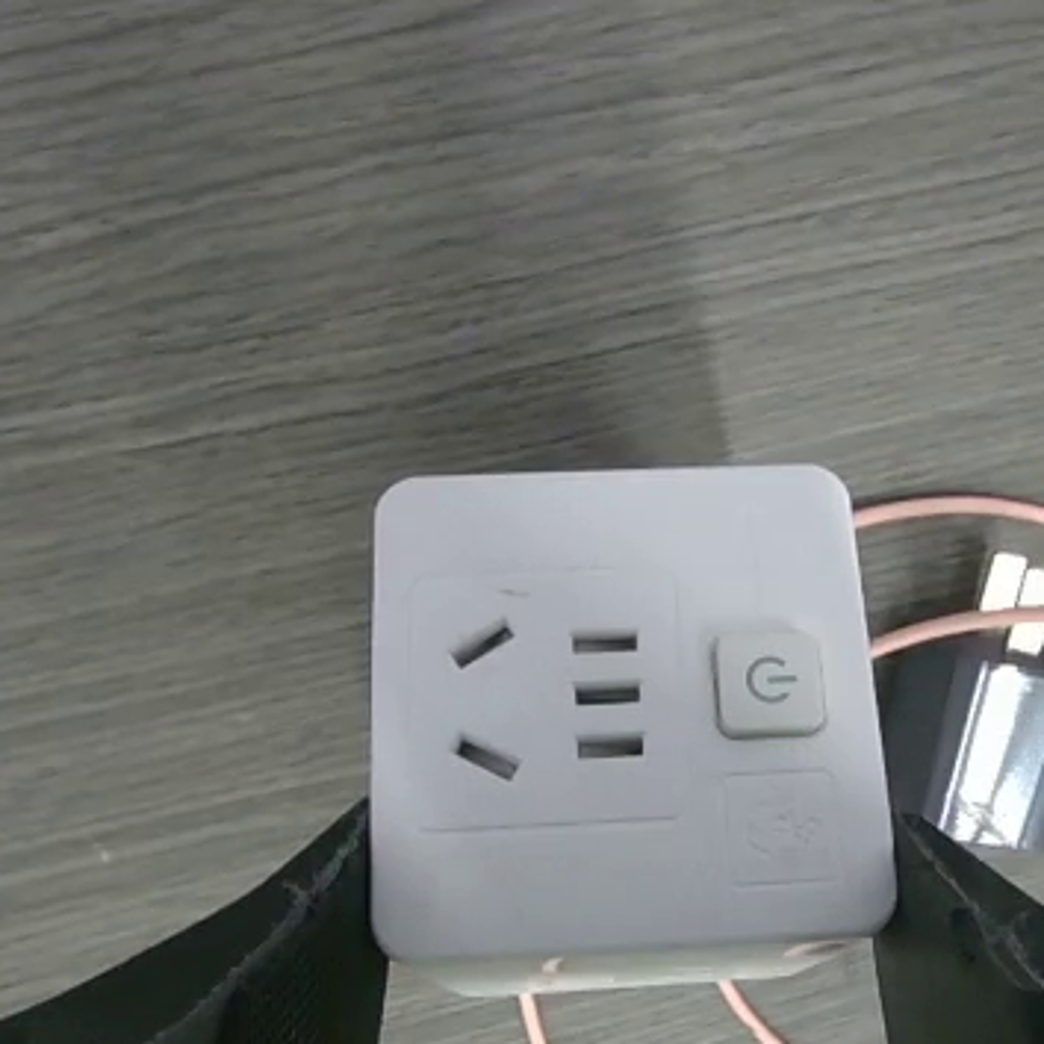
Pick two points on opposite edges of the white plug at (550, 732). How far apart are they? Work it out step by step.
True size ≈ 5.8 cm
Endpoints: (373, 737), (877, 723)
Size in pixels = √((877 − 373)² + (737 − 723)²) = 504 px
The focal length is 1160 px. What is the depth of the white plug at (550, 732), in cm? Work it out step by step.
Distance from the camera = focal length × true size ÷ size in pixels = 1160 × 5.8 ÷ 504 = 13.3 cm
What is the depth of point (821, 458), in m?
0.203
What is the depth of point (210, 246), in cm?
17.5
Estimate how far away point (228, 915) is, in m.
0.100
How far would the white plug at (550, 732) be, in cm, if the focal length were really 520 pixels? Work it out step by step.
Distance from the camera = focal length × true size ÷ size in pixels = 520 × 5.8 ÷ 504 = 6.0 cm
